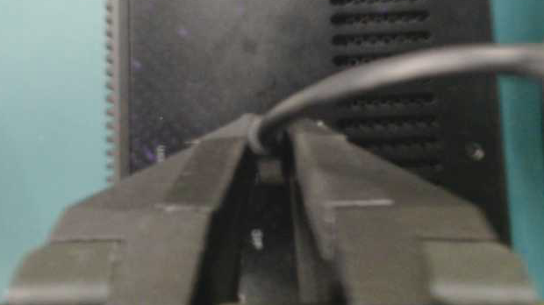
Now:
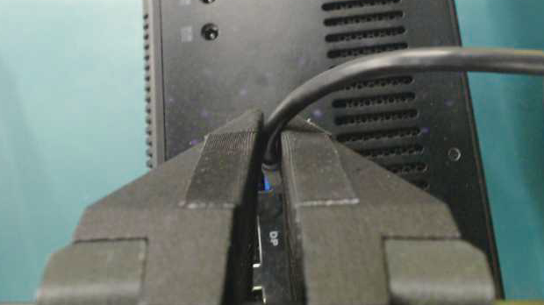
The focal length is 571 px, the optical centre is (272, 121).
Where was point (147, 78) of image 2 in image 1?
[109, 33]
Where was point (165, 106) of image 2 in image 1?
[130, 71]
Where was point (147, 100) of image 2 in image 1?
[109, 60]
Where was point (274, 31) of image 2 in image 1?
out of view
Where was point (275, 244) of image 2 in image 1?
[257, 243]
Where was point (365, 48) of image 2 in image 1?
[376, 15]
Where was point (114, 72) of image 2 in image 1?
[77, 6]
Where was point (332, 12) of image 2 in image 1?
out of view
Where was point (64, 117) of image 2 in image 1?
[19, 54]
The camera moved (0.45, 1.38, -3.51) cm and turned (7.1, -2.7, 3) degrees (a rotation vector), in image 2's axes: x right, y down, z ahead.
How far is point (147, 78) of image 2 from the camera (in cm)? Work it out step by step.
Same point in image 1: (109, 33)
Lens distortion: small
With the camera's turn undone = (109, 33) rotated by (-7.1, 2.7, -3) degrees = (137, 113)
Disparity in y = 113 - 78 = 35 px
Pixels from centre = 113 - 121 = -8 px
Depth = (focal length × move down - pixels from centre × move ahead) / disparity = (571 × 1.38 - (-8) × (-3.51)) / 35 = (787.98 - 28.08) / 35 = 759.9 / 35 = 21.7 cm
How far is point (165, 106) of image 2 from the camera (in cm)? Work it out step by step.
Same point in image 1: (130, 71)
Lens distortion: small
With the camera's turn undone = (130, 71) rotated by (-7.1, 2.7, -3) degrees = (158, 149)
Disparity in y = 149 - 106 = 43 px
Pixels from centre = 149 - 121 = 28 px
Depth = (focal length × move down - pixels from centre × move ahead) / disparity = (571 × 1.38 - 28 × (-3.51)) / 43 = (787.98 - (-98.28)) / 43 = 886.26 / 43 = 20.6 cm
